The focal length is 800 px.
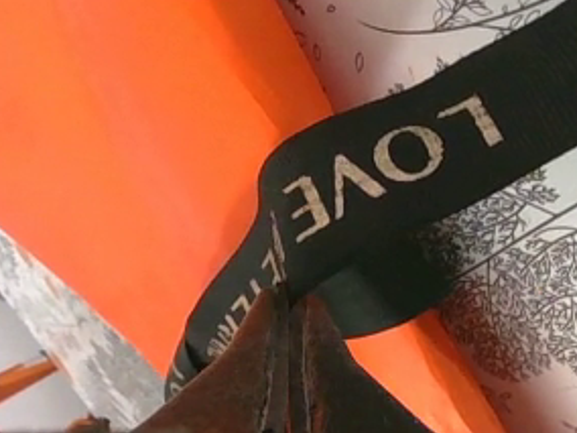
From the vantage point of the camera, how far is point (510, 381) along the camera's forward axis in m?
0.223

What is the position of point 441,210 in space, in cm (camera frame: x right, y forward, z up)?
(2.6, 13.7, 0.1)

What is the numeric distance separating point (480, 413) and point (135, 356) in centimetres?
35.7

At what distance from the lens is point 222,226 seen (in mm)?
230

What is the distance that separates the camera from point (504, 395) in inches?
9.00

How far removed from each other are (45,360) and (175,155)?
26.23 inches

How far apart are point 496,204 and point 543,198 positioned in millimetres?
15

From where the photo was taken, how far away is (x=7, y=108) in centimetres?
30.4

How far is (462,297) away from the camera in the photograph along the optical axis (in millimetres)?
220

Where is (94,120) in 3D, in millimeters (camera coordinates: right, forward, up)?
(-62, 255, 30)

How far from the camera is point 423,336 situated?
0.659 feet

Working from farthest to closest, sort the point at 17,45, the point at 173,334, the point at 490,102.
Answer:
the point at 173,334 → the point at 17,45 → the point at 490,102

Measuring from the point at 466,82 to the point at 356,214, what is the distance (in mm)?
30

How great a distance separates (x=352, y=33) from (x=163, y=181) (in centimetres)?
7.8

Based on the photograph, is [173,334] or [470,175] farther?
[173,334]

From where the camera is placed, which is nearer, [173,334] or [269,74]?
[269,74]

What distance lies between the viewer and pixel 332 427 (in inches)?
3.31

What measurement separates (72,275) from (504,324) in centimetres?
22.3

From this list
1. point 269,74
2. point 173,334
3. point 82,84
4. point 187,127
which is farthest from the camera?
point 173,334

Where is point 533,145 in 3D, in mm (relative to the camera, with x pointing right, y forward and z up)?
(41, 133, 12)

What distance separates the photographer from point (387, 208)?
0.140m

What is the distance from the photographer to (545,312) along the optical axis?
0.196 metres

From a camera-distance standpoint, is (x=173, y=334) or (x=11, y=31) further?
(x=173, y=334)
